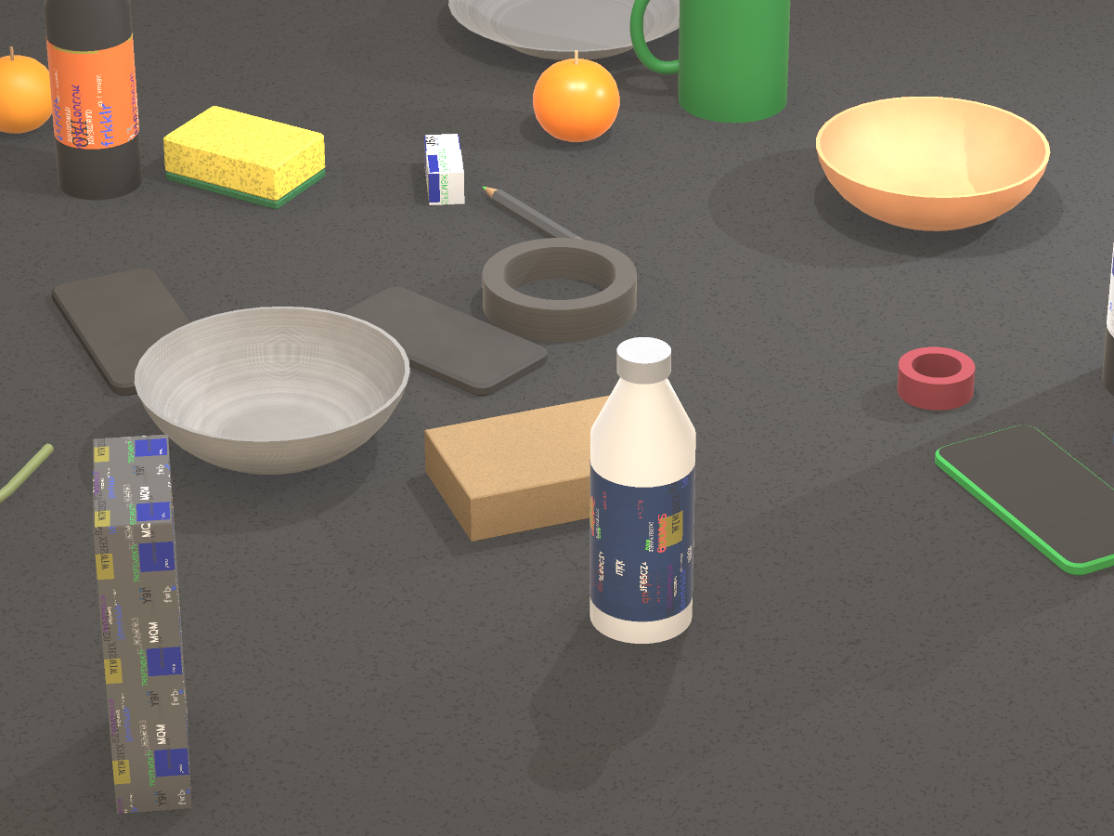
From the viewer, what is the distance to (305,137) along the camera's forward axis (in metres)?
2.448

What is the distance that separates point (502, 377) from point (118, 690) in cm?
49.7

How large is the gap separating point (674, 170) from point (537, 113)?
11.1cm

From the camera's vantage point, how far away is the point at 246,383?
218.6cm

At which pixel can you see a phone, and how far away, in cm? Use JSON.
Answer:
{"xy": [450, 341], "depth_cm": 224.1}

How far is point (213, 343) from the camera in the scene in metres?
2.183

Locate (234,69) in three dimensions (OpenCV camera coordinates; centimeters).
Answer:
(-24.7, -26.7, 263.2)

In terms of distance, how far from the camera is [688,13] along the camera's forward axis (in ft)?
8.281

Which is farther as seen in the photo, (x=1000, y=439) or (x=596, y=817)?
(x=1000, y=439)

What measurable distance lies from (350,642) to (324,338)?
0.298 metres

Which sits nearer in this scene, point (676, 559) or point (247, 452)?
point (676, 559)

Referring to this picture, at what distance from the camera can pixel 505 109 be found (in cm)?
256.8

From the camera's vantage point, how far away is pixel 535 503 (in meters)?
2.047

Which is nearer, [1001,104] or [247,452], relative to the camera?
[247,452]

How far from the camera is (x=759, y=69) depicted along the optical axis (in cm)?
252.9

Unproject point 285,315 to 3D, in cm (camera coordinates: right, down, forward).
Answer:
(-17.4, -6.6, 219.3)

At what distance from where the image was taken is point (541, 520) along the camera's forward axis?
205.5 cm

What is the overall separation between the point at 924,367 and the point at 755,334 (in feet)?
0.400
